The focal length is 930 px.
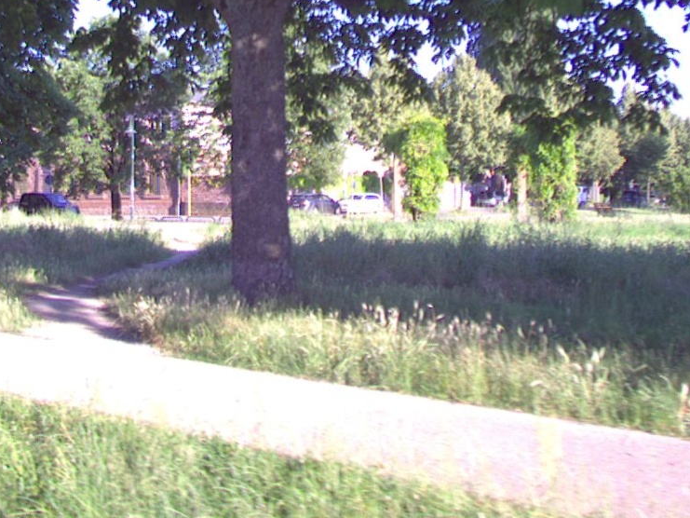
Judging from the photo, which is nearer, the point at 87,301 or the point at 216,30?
the point at 87,301

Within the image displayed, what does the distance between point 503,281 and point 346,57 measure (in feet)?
17.3

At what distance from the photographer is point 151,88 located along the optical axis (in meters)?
45.9

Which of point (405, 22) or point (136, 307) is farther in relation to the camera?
point (405, 22)

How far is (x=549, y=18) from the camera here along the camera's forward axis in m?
12.5

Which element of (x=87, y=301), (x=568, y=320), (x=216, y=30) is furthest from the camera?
(x=216, y=30)

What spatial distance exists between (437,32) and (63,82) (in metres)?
8.21

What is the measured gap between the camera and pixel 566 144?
105 ft

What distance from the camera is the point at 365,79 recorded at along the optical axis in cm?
1466

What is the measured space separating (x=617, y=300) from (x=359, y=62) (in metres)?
7.28

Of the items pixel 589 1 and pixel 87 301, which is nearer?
pixel 87 301

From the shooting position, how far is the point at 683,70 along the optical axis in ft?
37.4

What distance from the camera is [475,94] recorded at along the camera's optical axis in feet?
213

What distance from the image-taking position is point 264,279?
955 centimetres

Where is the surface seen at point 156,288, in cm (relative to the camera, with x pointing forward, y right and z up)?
(869, -179, -27)

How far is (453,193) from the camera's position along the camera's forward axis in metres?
31.9

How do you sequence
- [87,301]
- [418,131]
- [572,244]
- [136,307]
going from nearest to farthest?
[136,307] < [87,301] < [572,244] < [418,131]

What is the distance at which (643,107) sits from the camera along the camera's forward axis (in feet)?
38.0

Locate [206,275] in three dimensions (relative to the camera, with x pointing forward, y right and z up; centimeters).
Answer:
(1008, -153, -17)

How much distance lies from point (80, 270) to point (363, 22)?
5.10m

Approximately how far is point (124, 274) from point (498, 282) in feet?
13.8

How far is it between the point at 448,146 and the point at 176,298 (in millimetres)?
24466

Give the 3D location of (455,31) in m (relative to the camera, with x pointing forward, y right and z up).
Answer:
(15.03, 1.74, 3.55)
